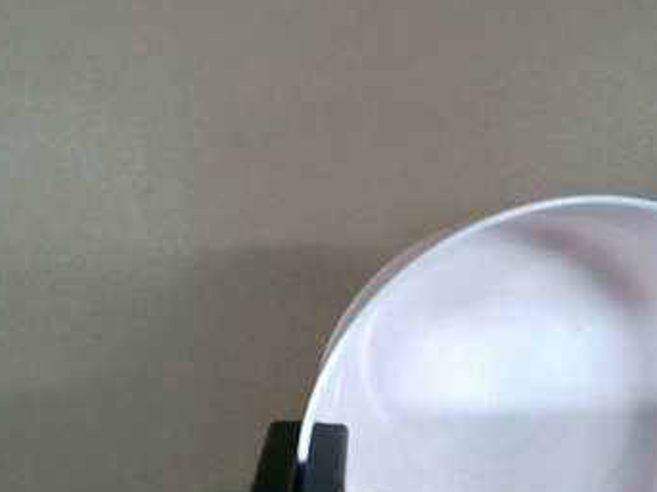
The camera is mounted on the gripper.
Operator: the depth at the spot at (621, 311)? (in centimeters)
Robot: 20.0 cm
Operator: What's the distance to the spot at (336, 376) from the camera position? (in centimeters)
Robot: 19.8 cm
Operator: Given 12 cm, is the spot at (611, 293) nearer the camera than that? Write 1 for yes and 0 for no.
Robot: 0
